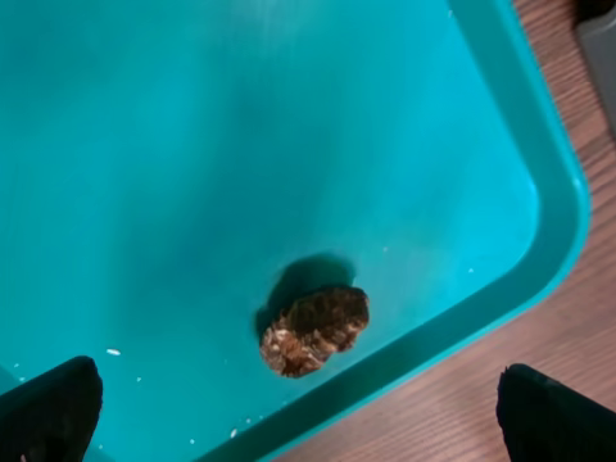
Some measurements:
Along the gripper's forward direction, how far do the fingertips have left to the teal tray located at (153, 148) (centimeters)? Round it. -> Approximately 11 centimeters.
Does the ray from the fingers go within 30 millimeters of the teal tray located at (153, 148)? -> No.
